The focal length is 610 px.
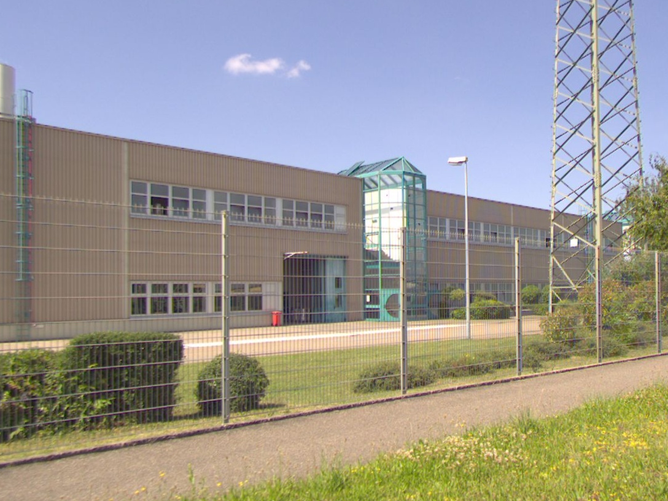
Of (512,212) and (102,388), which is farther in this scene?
(512,212)

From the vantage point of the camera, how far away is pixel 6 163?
100ft

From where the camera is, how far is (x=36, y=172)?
31.4 meters

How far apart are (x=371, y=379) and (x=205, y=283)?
2682cm

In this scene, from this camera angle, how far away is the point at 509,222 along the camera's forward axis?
57875mm

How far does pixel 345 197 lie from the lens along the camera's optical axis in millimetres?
44318

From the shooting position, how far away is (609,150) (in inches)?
1014

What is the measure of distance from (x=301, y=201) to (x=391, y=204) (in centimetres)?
1050

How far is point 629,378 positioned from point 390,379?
165 inches

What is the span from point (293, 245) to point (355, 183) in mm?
7378

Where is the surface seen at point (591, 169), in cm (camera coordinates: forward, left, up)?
(2919, -1269, 382)

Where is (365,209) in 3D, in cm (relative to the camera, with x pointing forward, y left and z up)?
(5228, -274, 335)

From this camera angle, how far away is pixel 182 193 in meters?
36.3

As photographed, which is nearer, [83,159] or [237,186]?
[83,159]

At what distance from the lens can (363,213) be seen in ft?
149

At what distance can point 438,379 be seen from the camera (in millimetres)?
12140

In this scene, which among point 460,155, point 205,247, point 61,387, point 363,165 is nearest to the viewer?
point 61,387

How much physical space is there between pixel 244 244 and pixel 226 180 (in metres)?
3.92

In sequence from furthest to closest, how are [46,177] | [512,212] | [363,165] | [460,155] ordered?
1. [512,212]
2. [363,165]
3. [46,177]
4. [460,155]

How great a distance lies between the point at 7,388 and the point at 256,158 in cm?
3214

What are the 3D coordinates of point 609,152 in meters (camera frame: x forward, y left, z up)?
(25.70, -11.98, 4.09)

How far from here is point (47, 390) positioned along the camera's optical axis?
8102mm

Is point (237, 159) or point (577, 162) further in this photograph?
point (237, 159)
